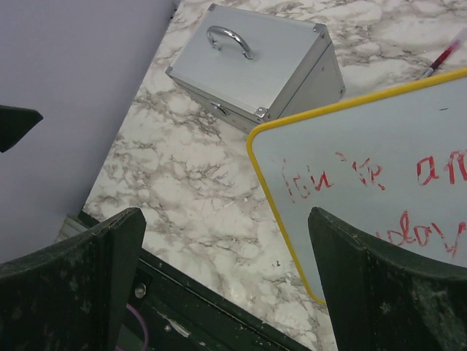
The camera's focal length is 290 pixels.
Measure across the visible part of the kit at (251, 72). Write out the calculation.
Physical size ≈ 31.3 cm
Edges: (175, 58), (345, 90)
Apparent size = √((345 - 175)² + (90 - 58)²) = 173 px
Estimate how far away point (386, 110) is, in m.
0.237
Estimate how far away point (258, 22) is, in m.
0.452
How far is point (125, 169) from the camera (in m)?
0.754
